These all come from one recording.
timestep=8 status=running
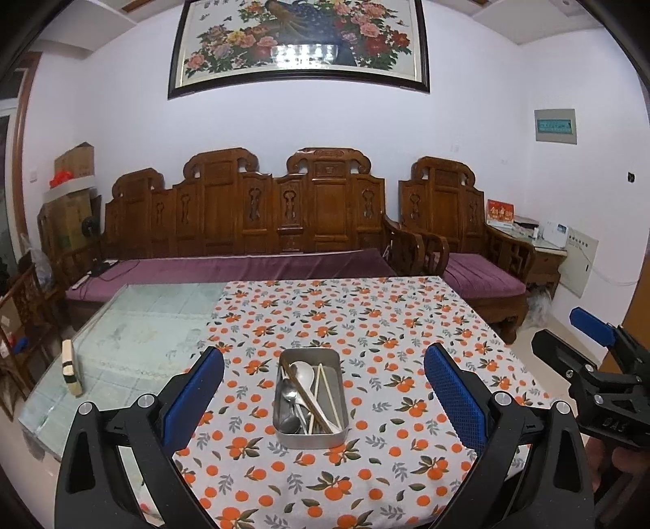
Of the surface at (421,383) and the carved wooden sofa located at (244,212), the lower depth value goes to the surface at (421,383).
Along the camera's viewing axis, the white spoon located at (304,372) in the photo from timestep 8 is 482 mm out.
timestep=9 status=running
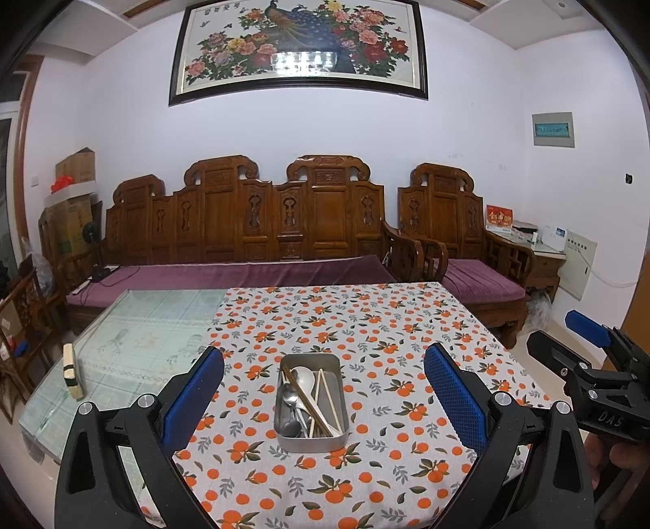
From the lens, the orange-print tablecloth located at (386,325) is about 703 mm away.
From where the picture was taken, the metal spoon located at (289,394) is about 432 mm away.
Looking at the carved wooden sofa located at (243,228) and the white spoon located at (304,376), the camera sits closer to the white spoon.
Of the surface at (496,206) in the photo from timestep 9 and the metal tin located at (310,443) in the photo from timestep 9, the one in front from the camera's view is the metal tin located at (310,443) in the photo from timestep 9.
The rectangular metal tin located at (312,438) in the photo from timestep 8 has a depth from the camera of 328 mm.
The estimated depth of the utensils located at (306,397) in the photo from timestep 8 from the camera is 422 mm.
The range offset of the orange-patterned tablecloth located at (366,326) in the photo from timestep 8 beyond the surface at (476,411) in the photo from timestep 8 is 610 mm.
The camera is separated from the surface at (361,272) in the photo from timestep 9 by 1344 mm.
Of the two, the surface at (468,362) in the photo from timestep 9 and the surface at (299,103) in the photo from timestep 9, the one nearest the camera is the surface at (468,362) in the photo from timestep 9.
